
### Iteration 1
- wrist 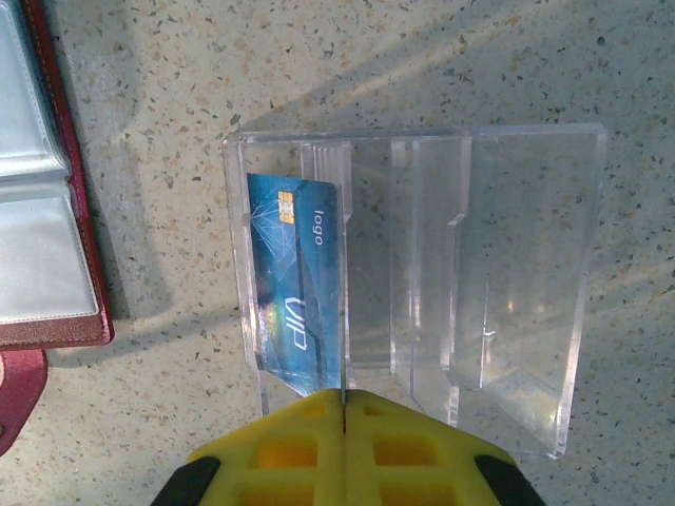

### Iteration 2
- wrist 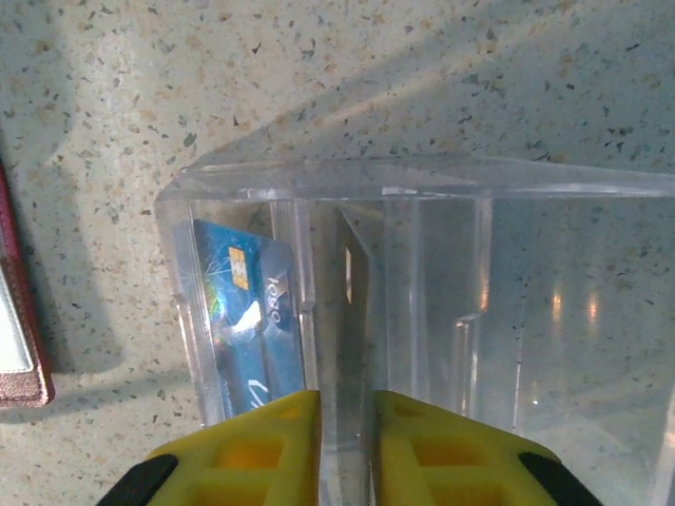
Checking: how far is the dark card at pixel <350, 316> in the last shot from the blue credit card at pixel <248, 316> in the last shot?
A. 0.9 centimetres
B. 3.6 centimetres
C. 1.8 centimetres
B.
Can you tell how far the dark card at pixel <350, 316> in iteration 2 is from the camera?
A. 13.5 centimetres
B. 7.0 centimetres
A.
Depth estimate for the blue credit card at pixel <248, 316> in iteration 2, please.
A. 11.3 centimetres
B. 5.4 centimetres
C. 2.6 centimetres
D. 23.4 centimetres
A.
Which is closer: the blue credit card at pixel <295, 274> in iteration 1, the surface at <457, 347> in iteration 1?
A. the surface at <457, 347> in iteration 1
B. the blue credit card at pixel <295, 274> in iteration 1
B.
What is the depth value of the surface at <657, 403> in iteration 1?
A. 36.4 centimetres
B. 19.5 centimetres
B.
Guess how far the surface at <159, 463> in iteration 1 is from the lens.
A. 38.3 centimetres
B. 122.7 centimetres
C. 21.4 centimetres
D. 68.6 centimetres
C.
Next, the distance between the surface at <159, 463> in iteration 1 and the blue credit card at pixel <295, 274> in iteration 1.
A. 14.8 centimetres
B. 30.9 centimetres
A.
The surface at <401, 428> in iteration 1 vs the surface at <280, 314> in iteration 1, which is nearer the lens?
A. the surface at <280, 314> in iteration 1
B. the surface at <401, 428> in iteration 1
B.
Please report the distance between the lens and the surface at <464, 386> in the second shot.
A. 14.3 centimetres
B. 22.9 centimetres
A.
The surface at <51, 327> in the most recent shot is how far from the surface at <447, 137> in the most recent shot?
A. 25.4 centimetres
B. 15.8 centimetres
B.
